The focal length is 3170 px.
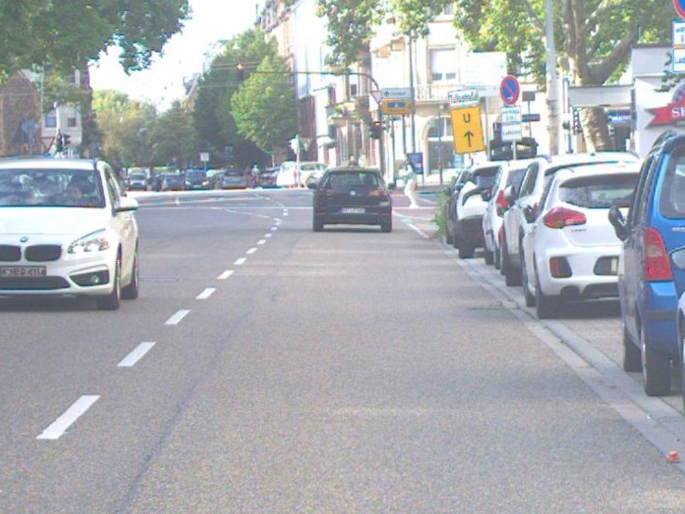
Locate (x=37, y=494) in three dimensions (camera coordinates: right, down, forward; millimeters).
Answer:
(-1409, 1089, 14706)

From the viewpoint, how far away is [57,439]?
17.4 m

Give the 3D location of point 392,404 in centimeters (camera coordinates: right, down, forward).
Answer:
(32, 92, 2001)

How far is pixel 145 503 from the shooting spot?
47.1ft

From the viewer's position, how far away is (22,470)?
1577cm

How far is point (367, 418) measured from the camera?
1892 centimetres

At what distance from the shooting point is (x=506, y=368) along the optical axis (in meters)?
23.2

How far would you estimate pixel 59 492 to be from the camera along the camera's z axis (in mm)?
14778

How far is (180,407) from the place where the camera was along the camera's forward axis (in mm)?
19708

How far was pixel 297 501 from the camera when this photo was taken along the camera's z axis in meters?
14.5

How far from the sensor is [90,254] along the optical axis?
32.2 m

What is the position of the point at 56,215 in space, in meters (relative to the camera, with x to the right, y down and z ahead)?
(-2.92, -0.43, 32.57)
